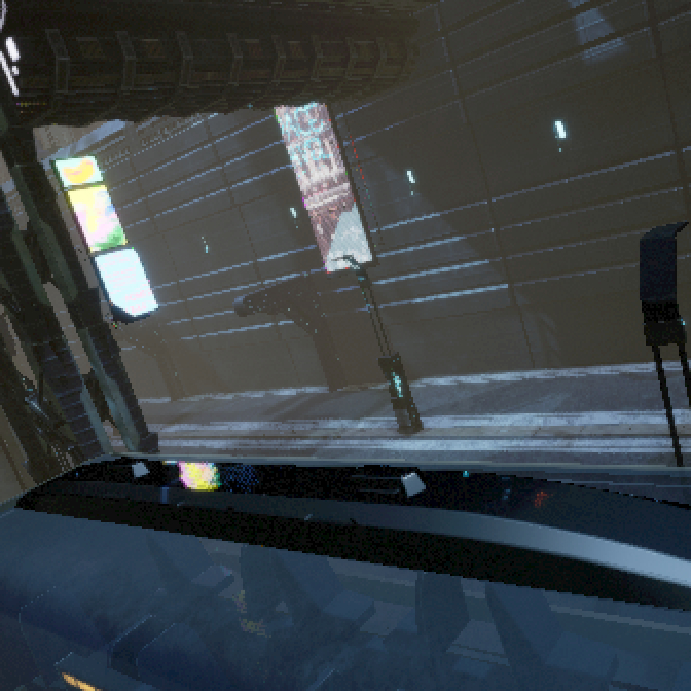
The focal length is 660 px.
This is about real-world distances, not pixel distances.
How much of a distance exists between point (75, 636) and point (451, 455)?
12069 mm

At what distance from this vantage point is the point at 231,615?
22.0 feet

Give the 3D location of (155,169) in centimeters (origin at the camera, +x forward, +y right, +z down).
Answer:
(3151, -825, -798)

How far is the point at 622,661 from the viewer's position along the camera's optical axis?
8.47 metres

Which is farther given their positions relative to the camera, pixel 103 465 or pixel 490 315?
pixel 490 315

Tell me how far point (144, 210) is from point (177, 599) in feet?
94.3

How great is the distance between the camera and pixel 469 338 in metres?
23.1

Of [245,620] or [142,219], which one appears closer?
[245,620]

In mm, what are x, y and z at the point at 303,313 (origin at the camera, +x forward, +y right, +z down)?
(26695, -1433, -1279)

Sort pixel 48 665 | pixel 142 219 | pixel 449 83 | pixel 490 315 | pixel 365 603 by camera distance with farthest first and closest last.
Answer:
pixel 142 219
pixel 490 315
pixel 449 83
pixel 48 665
pixel 365 603

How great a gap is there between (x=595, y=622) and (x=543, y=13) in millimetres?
17513

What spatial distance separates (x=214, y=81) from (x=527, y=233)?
392 inches

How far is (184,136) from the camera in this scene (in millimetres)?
29286

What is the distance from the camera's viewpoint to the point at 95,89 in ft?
45.0

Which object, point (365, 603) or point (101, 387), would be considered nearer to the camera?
point (365, 603)

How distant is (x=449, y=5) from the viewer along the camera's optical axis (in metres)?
19.2

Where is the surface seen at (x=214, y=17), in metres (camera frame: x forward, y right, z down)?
(14.90, -2.68, -7.13)

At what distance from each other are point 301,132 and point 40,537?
20112 mm

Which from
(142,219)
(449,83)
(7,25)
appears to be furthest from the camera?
(142,219)

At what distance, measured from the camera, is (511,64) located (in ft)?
60.7

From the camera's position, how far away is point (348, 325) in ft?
87.6

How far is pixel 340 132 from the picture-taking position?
2358 centimetres

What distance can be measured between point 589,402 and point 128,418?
1157 cm
